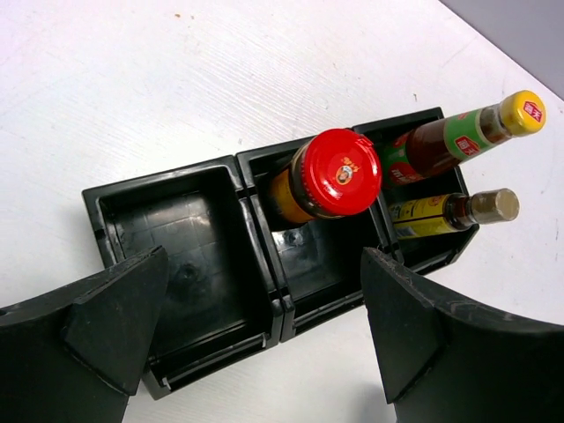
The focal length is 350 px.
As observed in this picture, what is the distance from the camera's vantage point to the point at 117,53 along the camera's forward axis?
0.347 m

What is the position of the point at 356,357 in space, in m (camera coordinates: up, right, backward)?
(-0.161, 0.092, -0.390)

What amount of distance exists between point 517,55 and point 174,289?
2.020ft

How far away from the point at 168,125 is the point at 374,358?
0.345m

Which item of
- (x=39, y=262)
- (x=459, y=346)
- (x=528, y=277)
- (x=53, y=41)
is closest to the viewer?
(x=459, y=346)

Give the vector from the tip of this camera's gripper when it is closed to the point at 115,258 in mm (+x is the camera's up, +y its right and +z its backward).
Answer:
(-15, -112, -103)

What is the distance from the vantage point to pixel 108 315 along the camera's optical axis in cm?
9.7

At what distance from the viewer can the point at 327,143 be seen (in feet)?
0.838

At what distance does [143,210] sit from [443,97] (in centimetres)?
43.0

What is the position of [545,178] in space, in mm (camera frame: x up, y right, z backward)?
(57, 424, -538)

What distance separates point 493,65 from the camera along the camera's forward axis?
529 mm

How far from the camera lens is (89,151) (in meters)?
0.328

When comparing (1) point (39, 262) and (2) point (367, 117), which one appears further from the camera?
(2) point (367, 117)

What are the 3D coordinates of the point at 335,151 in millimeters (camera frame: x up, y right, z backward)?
(47, 44, -256)

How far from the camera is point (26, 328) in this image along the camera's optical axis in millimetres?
66

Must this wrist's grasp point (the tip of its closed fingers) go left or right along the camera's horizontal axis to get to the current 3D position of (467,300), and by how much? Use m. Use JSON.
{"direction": "right", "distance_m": 0.055}

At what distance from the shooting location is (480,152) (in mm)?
293

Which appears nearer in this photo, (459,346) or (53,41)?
(459,346)

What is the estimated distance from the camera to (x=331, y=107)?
42.3cm

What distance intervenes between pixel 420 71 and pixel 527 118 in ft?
0.870

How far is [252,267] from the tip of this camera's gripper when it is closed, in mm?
155

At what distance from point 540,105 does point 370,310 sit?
23.5 cm

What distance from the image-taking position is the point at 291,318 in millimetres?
299

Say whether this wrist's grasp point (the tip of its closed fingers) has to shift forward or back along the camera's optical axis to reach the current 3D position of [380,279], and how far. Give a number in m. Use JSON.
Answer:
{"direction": "back", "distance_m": 0.028}

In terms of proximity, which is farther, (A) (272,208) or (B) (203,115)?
(B) (203,115)

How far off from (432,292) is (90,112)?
347mm

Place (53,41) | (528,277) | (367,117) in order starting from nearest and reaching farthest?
(53,41) → (367,117) → (528,277)
